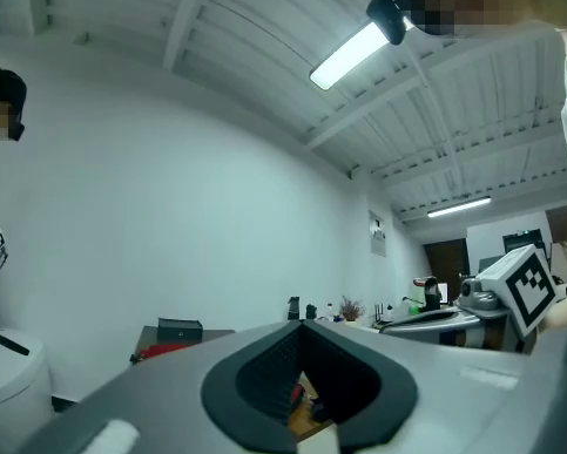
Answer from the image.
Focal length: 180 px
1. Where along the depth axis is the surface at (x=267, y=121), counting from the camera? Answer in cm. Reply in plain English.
From the viewpoint of this photo, the surface at (x=267, y=121) is 175.8cm away.
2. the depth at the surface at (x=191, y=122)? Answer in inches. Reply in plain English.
The estimated depth of the surface at (x=191, y=122) from the camera is 49.1in.
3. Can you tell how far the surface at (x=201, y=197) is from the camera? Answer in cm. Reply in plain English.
Looking through the camera, the surface at (x=201, y=197) is about 119.9cm away.
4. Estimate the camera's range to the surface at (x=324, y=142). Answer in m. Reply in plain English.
The surface at (x=324, y=142) lies at roughly 2.181m from the camera.
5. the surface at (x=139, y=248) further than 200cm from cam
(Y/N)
N
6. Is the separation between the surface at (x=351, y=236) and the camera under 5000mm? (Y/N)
Y
